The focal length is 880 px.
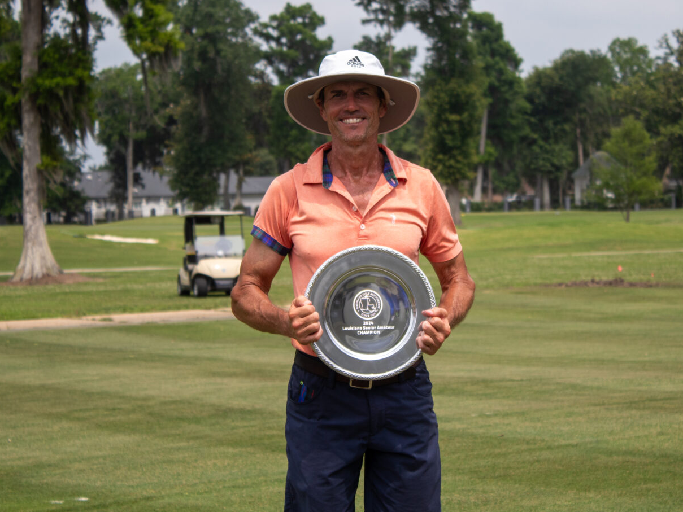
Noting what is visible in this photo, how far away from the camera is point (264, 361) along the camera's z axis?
11409 mm

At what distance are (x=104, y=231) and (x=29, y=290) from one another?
39393 mm

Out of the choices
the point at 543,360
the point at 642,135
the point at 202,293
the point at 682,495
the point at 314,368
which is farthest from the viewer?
the point at 642,135

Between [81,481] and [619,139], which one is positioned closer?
[81,481]

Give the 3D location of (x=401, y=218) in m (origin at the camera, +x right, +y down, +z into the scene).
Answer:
(0.23, -0.14, 3.31)

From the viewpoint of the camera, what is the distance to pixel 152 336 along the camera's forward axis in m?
14.5

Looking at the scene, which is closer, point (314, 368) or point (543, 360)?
point (314, 368)

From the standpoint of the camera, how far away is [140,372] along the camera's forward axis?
35.3 feet

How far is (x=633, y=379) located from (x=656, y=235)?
121 ft

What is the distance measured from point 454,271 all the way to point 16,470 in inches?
166

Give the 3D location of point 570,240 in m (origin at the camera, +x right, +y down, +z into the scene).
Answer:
(11.50, -0.76, 43.91)

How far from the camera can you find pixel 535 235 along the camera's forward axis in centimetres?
4738

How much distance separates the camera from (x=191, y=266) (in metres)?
22.0

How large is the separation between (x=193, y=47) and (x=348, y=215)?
72542mm

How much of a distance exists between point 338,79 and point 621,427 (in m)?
4.88

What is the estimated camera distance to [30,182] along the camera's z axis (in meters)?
27.9

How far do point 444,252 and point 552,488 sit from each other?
2.72 m

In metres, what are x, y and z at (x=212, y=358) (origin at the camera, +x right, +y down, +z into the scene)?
(-1.72, 1.36, 11.87)

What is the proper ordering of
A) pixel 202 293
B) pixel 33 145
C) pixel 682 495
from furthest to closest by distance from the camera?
pixel 33 145
pixel 202 293
pixel 682 495

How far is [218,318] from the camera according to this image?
1679 centimetres

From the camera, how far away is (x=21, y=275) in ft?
91.4

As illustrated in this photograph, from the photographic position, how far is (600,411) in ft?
25.5

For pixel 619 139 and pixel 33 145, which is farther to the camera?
pixel 619 139
